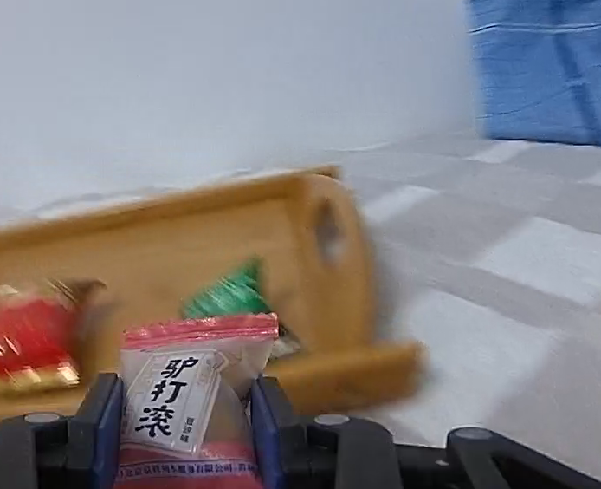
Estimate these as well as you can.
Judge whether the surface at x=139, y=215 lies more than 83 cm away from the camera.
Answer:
No
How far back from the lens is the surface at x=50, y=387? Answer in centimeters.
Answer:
27.6 cm
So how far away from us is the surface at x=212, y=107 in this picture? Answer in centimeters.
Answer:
68.6 cm
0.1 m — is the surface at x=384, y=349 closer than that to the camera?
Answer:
No
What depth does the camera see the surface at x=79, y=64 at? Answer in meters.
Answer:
0.652 m
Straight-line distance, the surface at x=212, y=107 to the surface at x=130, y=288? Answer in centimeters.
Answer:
34.7 cm
